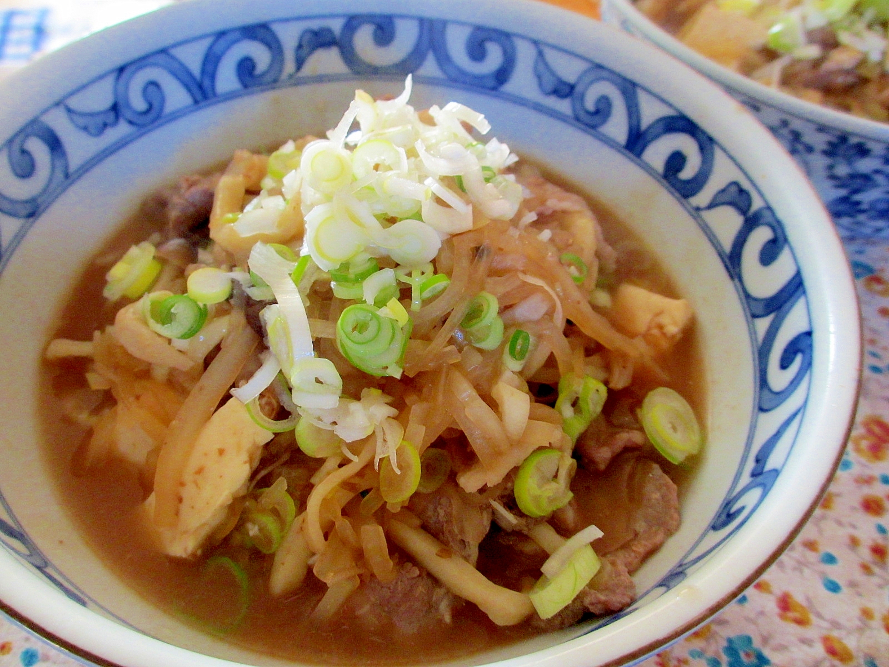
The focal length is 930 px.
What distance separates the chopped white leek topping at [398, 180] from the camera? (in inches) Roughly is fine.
7 in

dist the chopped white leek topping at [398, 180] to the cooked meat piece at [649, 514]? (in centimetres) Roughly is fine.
8 cm

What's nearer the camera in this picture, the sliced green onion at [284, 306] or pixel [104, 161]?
The sliced green onion at [284, 306]

